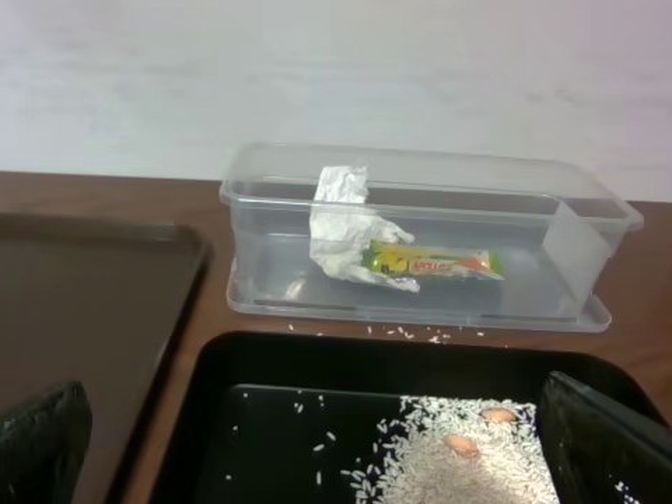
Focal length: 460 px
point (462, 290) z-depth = 0.394 meters.
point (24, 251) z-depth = 0.425 meters.
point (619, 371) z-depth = 0.294 meters.
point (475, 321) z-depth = 0.389 meters.
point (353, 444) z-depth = 0.278 meters.
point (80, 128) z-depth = 0.568 meters.
